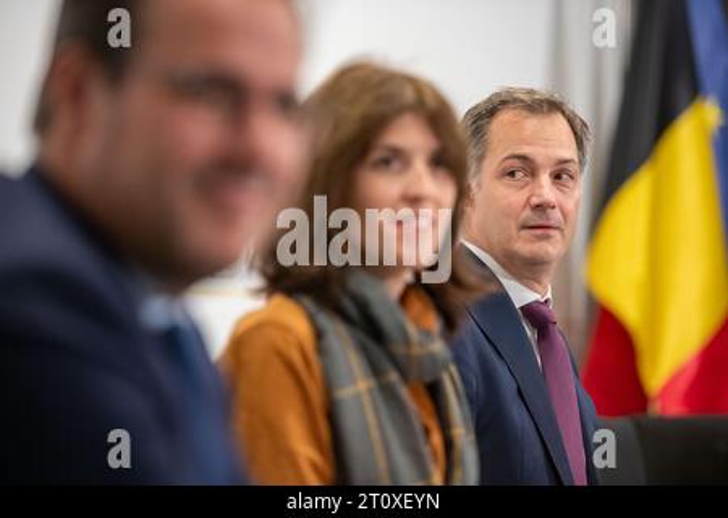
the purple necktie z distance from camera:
216 cm.
